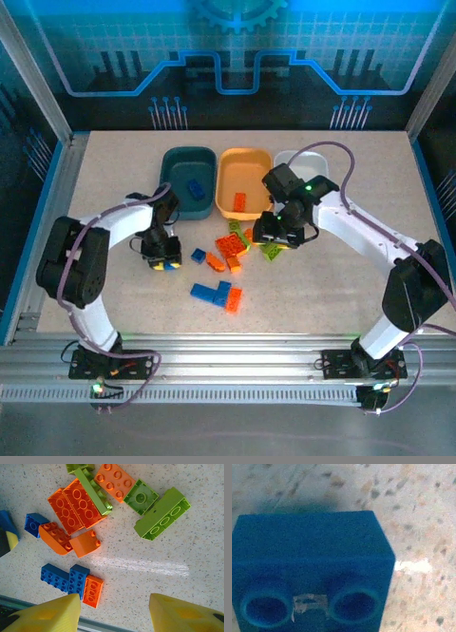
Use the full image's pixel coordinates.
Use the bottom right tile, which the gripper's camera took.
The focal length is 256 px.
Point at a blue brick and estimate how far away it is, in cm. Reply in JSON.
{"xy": [309, 568], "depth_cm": 5.0}
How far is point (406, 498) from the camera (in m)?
0.071
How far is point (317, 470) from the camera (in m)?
0.065
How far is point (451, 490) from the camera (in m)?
0.070
